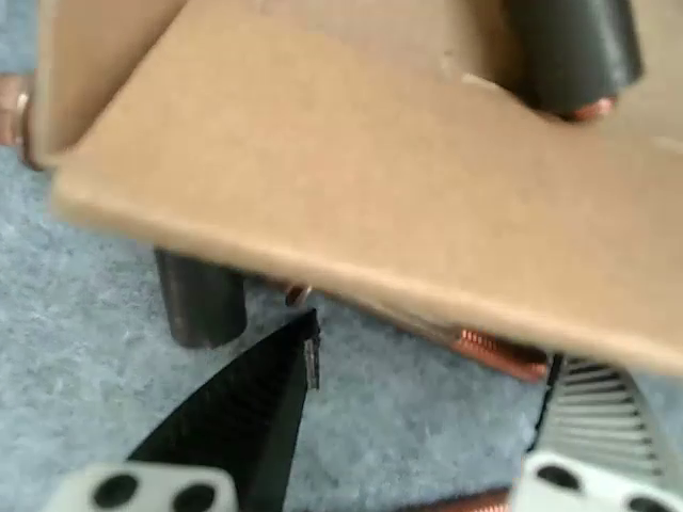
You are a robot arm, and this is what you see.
What's nearer the camera in this picture, the dark sleeve at [197, 300] or the spot at [578, 186]?
The spot at [578, 186]
What's nearer the camera in this picture, the spot at [252, 351] or the spot at [139, 403]?
The spot at [252, 351]
What's nearer the camera in this picture, the spot at [320, 228] or the copper bolt at [491, 353]?
The spot at [320, 228]
What's nearer the camera in this picture, the spot at [127, 291] or the spot at [590, 376]?
The spot at [590, 376]
the depth at the spot at [209, 282]? Use millimeters.
107 millimeters
distance from the copper bolt at [491, 353] to the dark sleeve at [197, 300]? Use millimeters.
72 millimeters
Kindly provide the distance between the spot at [590, 376] and the spot at [209, 282]. Use millimeters.
82 millimeters
